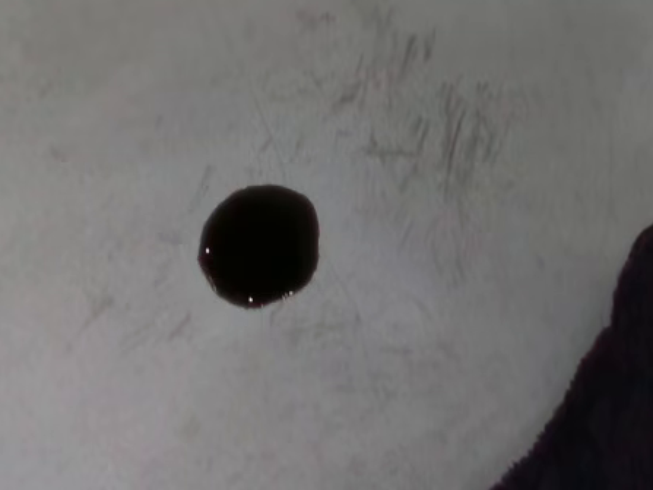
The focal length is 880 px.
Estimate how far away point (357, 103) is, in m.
0.241
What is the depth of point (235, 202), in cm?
23.2
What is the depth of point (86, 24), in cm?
25.6
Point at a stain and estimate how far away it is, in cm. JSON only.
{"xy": [262, 246], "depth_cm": 22.7}
